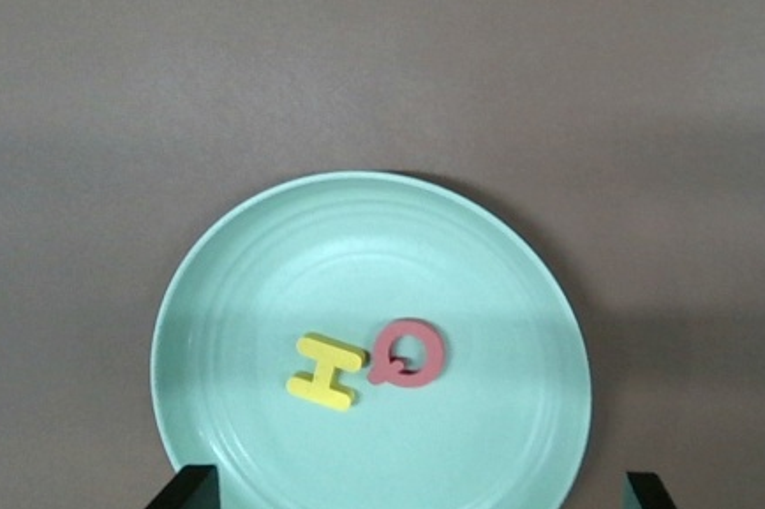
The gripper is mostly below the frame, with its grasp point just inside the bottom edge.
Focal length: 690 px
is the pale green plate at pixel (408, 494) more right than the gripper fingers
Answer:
no
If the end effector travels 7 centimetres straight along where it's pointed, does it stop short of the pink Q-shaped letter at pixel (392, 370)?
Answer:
yes
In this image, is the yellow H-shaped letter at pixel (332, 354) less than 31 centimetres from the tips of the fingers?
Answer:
yes
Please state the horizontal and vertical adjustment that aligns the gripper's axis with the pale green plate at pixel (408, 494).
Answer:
1.8 centimetres left, then 7.1 centimetres down
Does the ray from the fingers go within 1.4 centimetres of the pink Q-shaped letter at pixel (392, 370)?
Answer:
no
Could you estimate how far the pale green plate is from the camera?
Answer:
32.9 centimetres
